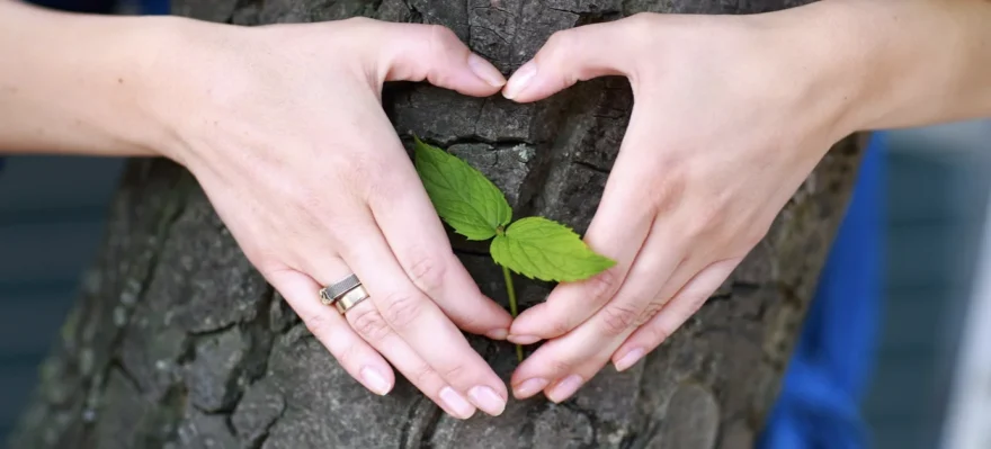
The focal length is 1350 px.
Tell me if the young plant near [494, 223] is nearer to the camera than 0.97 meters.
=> Yep.
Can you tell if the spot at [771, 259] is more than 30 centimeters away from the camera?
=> Yep.
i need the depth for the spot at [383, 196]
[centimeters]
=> 47.6
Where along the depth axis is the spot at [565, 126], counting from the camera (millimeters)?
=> 528
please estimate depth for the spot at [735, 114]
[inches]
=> 18.9
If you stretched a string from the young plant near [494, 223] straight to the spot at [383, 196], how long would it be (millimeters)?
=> 48
